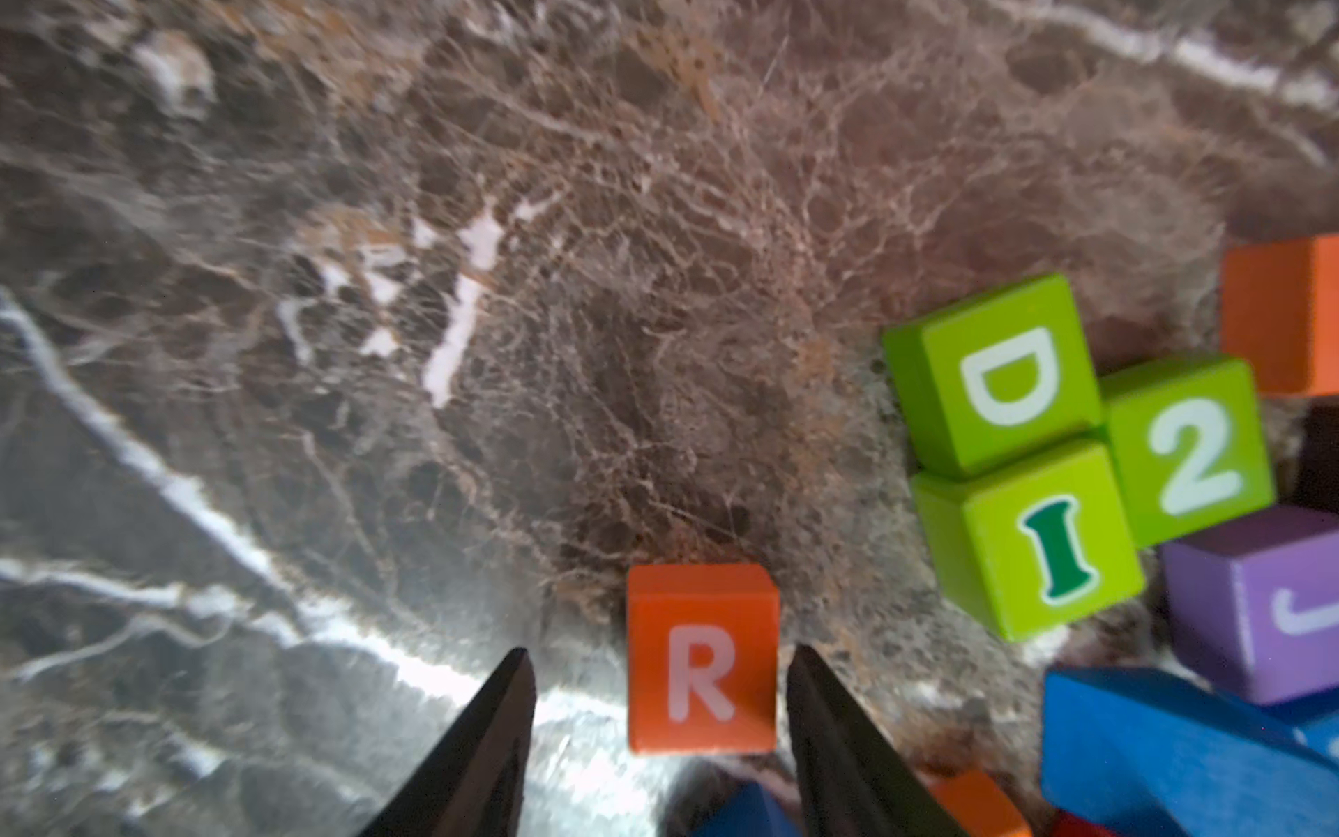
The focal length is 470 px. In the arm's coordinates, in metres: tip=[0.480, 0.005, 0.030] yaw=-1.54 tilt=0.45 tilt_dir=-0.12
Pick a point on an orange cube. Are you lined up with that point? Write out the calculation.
Orange cube: at (704, 612)
Going straight down, the gripper lands at: (658, 671)
Gap right in the picture ≈ 0.008 m
Gap up in the picture ≈ 0.014 m
Picture right, in the arm's axes = (cos(yaw), sin(yaw)) = (cos(-1.54), sin(-1.54)) = (0.031, -1.000)
Picture up, in the arm's axes = (-sin(yaw), cos(yaw)) = (1.000, 0.031)
Move = gap right × picture right + gap up × picture up = 0.008 × (0.031, -1.000) + 0.014 × (1.000, 0.031) = (0.014, -0.008) m
Goal = tip + move = (0.480, 0.005) + (0.014, -0.008) = (0.494, -0.003) m
Length of the move = √(0.014² + (-0.008)²) = 0.016 m
Lined up (within 0.02 m)? 0.016 < 0.02, so yes
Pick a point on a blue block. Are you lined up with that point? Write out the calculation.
Blue block: at (1160, 762)
Going straight down, the gripper lands at: (658, 671)
Gap right in the picture ≈ 0.102 m
Gap up in the picture ≈ -0.019 m
Picture right, in the arm's axes = (cos(yaw), sin(yaw)) = (cos(-1.54), sin(-1.54)) = (0.031, -1.000)
Picture up, in the arm's axes = (-sin(yaw), cos(yaw)) = (1.000, 0.031)
Move = gap right × picture right + gap up × picture up = 0.102 × (0.031, -1.000) + (-0.019) × (1.000, 0.031) = (-0.016, -0.103) m
Goal = tip + move = (0.480, 0.005) + (-0.016, -0.103) = (0.464, -0.098) m
Length of the move = √((-0.016)² + (-0.103)²) = 0.104 m
Lined up (within 0.02 m)? 0.104 ≥ 0.02, so no
